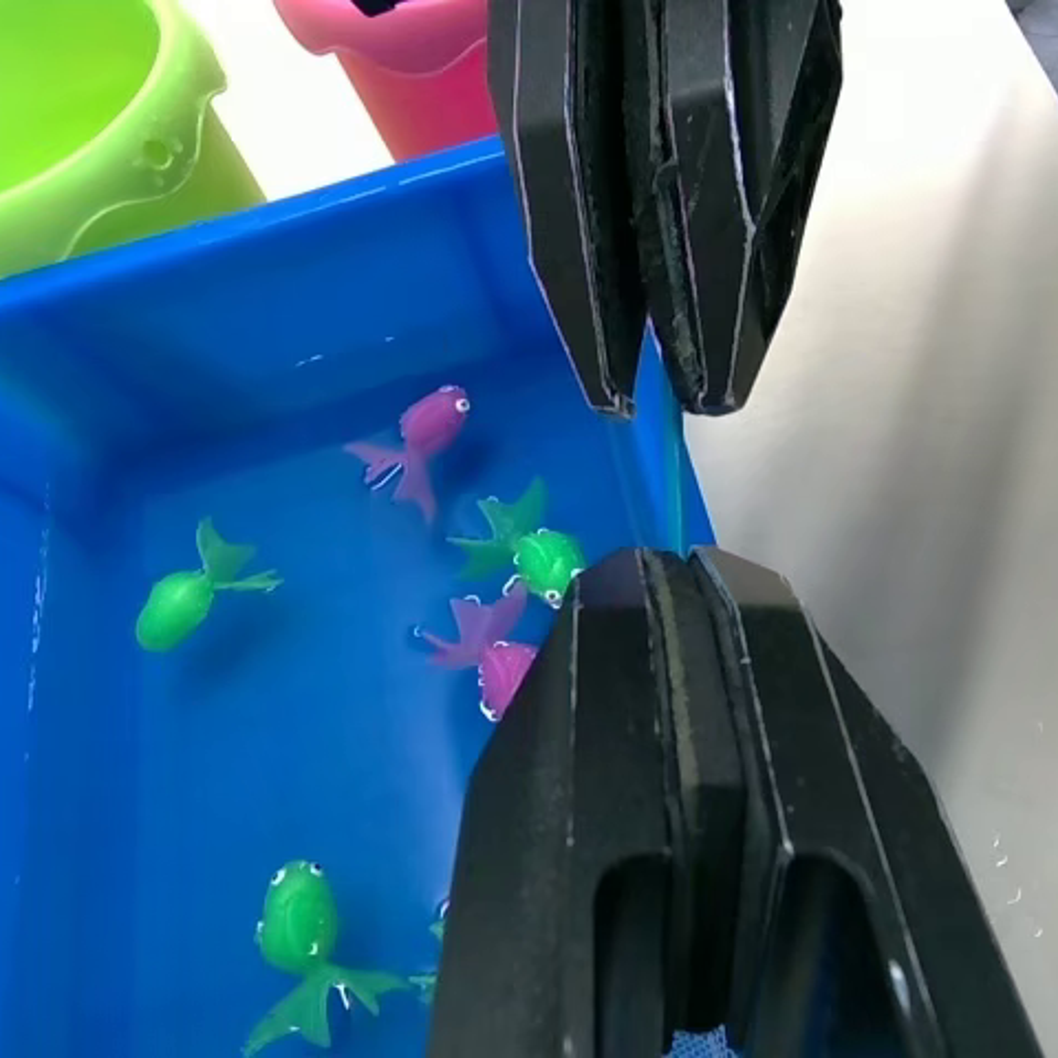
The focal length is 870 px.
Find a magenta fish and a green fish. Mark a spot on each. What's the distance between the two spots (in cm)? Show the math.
Magenta fish: pixel (481, 649), depth ≈ 22.2 cm
Green fish: pixel (181, 596), depth ≈ 22.4 cm
Gap in the image plane ≈ 8.0 cm
Depth gap = 22.4 − 22.2 = 0.2 cm
Straight-line distance = √(gap in the image plane² + depth gap²) = √(8.0² + 0.2²) = 8.0 cm
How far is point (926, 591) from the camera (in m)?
0.252
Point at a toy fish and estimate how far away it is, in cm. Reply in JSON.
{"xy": [549, 556], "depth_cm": 21.9}
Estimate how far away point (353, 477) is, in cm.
25.5
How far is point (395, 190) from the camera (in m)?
0.215
